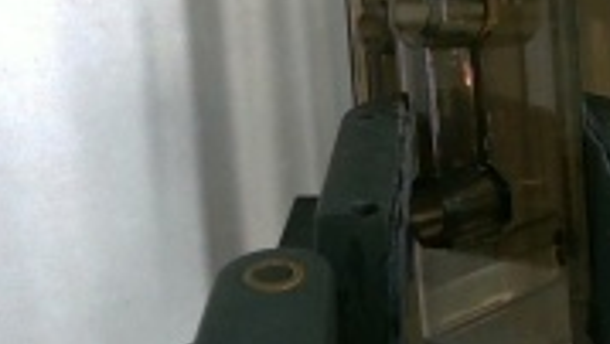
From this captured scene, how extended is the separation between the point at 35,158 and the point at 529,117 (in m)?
0.072

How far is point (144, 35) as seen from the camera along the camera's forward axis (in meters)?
0.125

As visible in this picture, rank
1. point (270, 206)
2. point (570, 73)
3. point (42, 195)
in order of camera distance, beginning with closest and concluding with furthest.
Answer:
1. point (570, 73)
2. point (42, 195)
3. point (270, 206)

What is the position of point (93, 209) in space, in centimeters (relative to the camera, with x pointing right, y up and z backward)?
(-3.2, -0.5, -12.2)

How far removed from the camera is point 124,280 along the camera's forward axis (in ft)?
0.412

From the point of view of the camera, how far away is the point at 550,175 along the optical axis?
8.9 cm

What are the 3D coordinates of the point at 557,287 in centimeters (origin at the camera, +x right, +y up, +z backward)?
(3.2, -1.5, -9.1)

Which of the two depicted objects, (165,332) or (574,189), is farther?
(165,332)

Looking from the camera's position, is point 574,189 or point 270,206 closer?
point 574,189

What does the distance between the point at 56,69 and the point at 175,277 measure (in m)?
0.039

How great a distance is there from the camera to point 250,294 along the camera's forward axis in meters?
0.069

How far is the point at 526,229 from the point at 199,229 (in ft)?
0.200

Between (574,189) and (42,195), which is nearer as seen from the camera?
(574,189)

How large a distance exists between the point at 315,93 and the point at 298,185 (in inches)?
0.70

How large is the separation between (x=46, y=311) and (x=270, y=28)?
0.196ft

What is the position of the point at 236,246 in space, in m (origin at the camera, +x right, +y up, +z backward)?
(-0.011, -0.013, -0.137)

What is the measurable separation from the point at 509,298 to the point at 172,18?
2.85 inches

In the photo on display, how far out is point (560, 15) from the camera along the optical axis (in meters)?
0.085

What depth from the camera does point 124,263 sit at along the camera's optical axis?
0.125 m

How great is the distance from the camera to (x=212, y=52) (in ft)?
0.435

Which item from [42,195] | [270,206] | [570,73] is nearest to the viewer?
[570,73]

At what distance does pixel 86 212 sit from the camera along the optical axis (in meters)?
0.122

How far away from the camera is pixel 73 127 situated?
0.120 m
